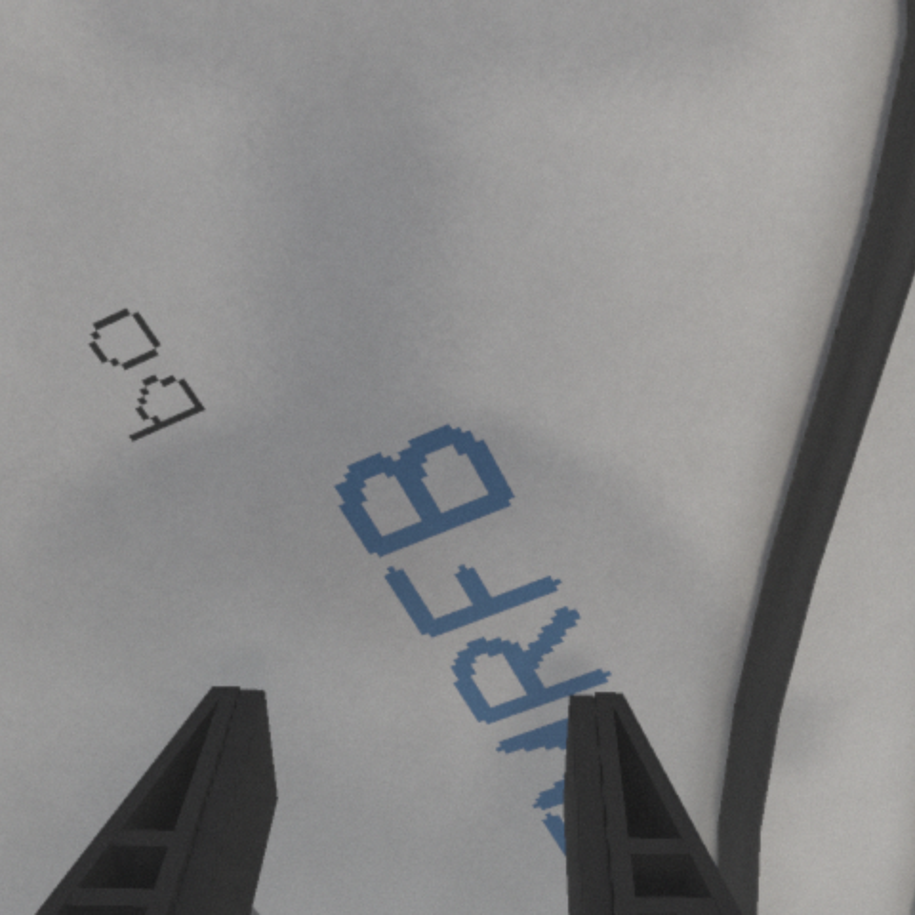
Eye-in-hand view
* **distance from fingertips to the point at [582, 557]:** 2.5cm.
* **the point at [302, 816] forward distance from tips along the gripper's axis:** 1.5cm.
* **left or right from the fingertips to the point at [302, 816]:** Left.
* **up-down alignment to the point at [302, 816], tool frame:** 2.6cm down.
